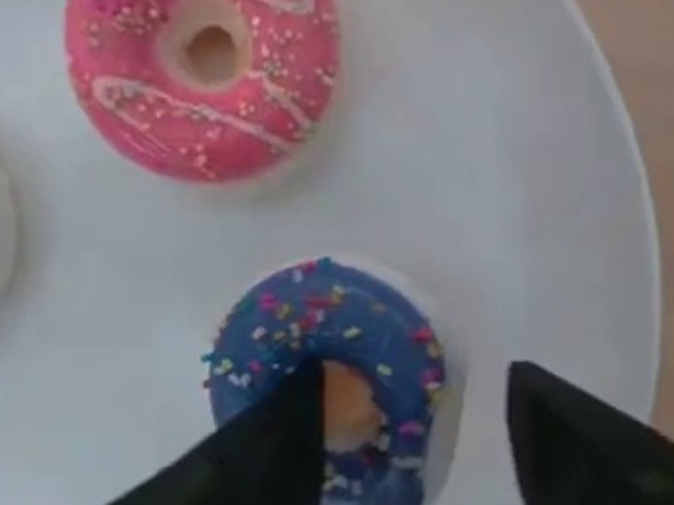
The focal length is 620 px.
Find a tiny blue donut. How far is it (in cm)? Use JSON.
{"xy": [322, 310], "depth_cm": 10.0}
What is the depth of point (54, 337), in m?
0.113
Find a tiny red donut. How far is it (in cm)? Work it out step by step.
Pixel: (203, 35)
Endpoints: (69, 65), (337, 65)
Apparent size = 337 − 69 = 268 px
True size ≈ 4.3 cm
Depth = focal length × true size ÷ apparent size = 620 × 4.3 ÷ 268 = 9.9 cm
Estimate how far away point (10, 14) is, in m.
0.105
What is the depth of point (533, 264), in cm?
10.8
